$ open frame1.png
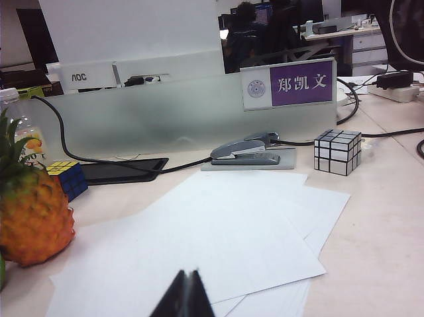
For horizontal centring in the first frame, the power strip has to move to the left.
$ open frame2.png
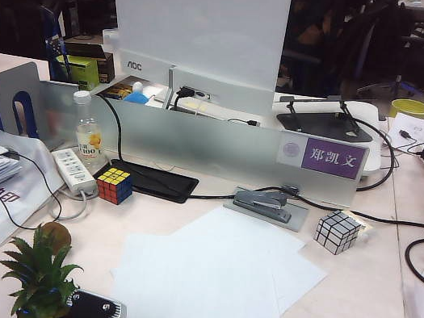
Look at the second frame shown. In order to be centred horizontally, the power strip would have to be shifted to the right.
